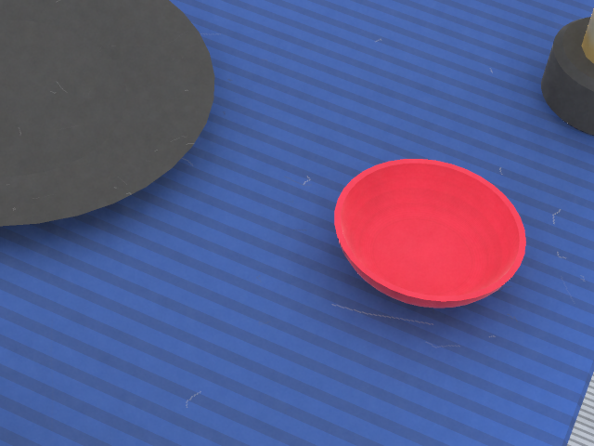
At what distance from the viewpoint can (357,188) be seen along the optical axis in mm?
614

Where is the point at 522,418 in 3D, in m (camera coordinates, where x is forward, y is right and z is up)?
(0.559, 0.097, -0.084)

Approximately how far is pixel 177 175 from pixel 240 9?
138mm

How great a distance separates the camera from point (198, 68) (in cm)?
67.0

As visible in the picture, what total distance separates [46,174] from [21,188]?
18mm

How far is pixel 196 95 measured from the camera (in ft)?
2.152

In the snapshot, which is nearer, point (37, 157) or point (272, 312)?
point (272, 312)

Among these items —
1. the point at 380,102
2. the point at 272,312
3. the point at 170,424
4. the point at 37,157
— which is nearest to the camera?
the point at 170,424

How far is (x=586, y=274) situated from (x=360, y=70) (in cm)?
17.3

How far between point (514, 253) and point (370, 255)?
67mm

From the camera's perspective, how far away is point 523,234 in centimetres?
60.0

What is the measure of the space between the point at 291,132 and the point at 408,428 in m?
0.186

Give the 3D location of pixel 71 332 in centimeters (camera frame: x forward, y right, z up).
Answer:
(56.5, -9.8, -4.8)

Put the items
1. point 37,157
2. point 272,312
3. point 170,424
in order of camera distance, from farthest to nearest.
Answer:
point 37,157, point 272,312, point 170,424

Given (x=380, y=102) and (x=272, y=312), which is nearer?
(x=272, y=312)

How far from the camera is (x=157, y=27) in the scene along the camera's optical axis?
0.693m

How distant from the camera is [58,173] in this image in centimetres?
62.2

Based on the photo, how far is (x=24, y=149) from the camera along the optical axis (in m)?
0.633

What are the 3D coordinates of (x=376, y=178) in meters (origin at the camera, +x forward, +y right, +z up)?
(0.621, 0.038, 0.021)

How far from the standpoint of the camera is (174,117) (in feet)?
2.121

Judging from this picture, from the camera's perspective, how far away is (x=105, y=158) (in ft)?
2.063

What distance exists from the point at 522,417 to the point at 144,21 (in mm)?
297
